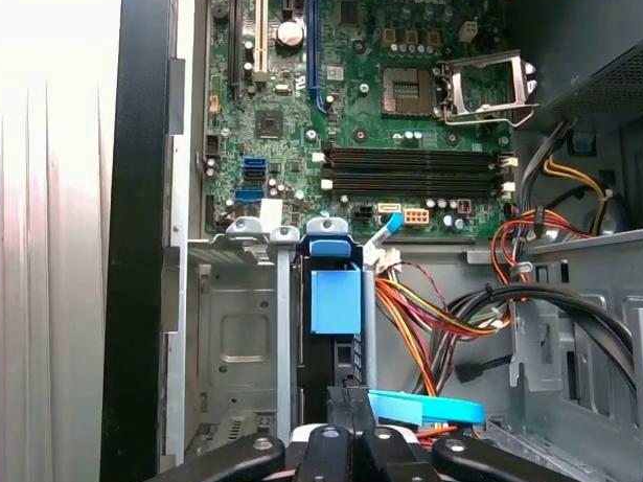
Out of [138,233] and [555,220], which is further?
[555,220]

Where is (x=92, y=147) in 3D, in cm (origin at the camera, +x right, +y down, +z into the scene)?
(-18.1, -7.4, 32.4)

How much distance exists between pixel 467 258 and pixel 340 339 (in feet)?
0.63

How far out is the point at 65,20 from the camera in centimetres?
33.2

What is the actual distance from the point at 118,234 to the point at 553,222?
277 millimetres

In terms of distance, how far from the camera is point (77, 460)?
0.979ft

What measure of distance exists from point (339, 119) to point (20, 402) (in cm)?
31.9

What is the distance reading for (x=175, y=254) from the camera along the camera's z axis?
0.513 ft

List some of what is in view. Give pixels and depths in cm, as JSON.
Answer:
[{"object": "drive cage", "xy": [242, 334], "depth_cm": 31.4}, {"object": "disk", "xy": [336, 302], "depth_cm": 17.0}]

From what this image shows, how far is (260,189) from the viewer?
309 mm

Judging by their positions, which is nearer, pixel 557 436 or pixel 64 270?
pixel 557 436

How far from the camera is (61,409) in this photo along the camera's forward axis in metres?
0.30

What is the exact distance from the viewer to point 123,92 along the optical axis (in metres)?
0.15

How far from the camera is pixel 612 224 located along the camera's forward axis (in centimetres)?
34.2

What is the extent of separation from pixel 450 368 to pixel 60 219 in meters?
0.31

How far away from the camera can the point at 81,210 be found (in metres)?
0.32

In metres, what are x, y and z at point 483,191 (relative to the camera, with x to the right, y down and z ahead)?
(0.127, -0.039, 0.325)
